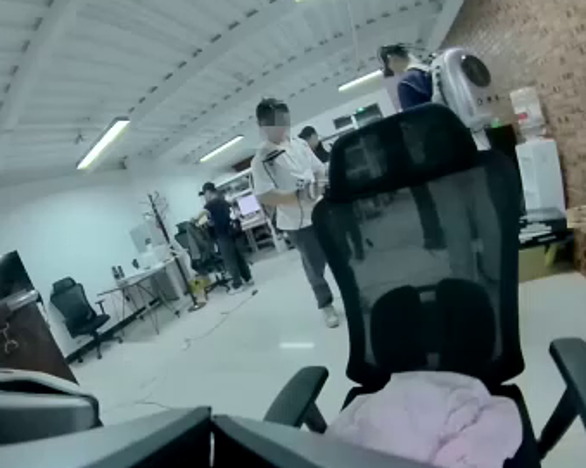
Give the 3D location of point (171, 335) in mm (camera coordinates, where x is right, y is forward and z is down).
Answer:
(-1361, 2617, 1178)

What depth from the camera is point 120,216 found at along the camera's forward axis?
3.977 meters

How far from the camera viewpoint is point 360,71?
5.398 metres

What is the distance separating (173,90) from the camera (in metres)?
2.988

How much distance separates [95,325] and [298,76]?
5326mm

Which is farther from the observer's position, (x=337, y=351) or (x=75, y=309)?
(x=75, y=309)

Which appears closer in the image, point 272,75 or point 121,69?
point 121,69

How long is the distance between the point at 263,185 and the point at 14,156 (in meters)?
3.350

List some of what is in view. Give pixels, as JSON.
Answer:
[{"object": "pink garment", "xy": [438, 427]}]

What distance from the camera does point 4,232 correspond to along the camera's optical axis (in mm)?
2088

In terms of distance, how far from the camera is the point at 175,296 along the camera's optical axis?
3742mm

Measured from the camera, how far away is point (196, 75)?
291.6 centimetres

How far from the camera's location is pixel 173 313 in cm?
340.3

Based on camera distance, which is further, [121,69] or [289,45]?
[289,45]

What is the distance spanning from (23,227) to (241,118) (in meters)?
4.395

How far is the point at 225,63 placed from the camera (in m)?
3.300

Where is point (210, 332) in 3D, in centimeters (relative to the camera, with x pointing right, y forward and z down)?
(-83.2, 248.1, 102.7)

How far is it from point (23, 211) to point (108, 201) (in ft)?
4.965
